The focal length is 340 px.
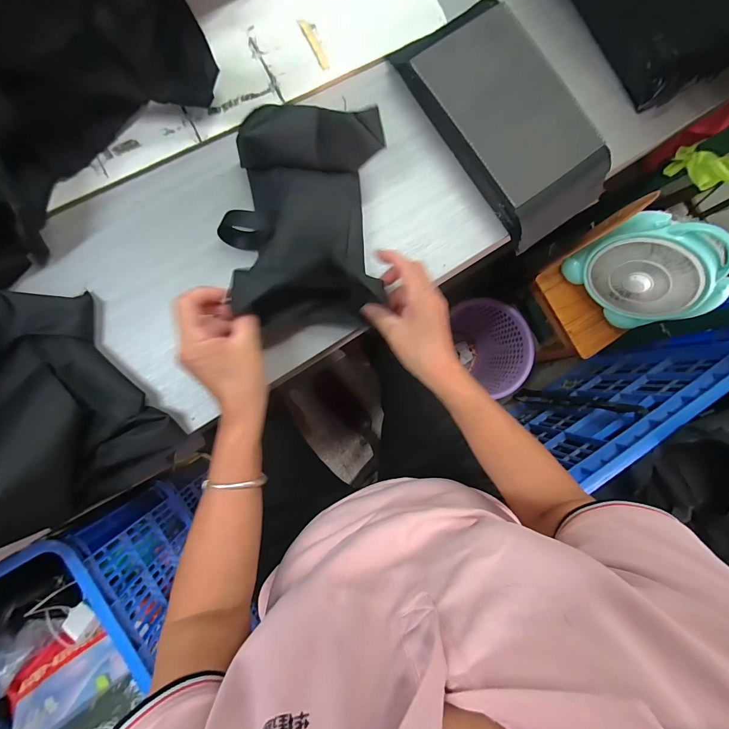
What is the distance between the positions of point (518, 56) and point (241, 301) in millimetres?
449

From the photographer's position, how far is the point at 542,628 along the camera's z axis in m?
0.197

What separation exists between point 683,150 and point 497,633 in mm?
796

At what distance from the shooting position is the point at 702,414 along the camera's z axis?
600 millimetres

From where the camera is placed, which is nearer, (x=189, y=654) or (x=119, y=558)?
(x=189, y=654)

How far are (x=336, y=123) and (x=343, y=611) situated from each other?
0.429 meters

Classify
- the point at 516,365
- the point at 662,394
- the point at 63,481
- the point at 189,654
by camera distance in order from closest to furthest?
1. the point at 189,654
2. the point at 63,481
3. the point at 662,394
4. the point at 516,365

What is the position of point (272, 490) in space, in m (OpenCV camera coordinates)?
(-0.155, 0.210, 0.566)

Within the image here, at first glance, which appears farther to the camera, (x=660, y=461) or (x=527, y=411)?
(x=527, y=411)

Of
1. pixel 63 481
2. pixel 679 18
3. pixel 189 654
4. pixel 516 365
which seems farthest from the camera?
pixel 516 365

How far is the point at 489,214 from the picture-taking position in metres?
0.445

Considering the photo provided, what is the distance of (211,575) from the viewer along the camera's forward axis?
1.055 ft

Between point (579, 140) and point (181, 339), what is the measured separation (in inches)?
20.53

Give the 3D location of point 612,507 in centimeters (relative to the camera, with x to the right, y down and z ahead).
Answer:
(22.7, 13.0, 31.0)

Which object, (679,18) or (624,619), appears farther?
(679,18)

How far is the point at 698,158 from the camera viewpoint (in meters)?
0.551

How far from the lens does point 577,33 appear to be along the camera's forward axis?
0.453m

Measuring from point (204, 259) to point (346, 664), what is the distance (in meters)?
0.422

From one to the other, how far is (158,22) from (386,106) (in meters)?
0.254

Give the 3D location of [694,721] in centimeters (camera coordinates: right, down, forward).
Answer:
(14.1, 15.2, 14.7)

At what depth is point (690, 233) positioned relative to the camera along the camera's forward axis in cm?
56.4

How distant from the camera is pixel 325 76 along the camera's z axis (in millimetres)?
418

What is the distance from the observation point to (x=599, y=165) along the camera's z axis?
0.422 m
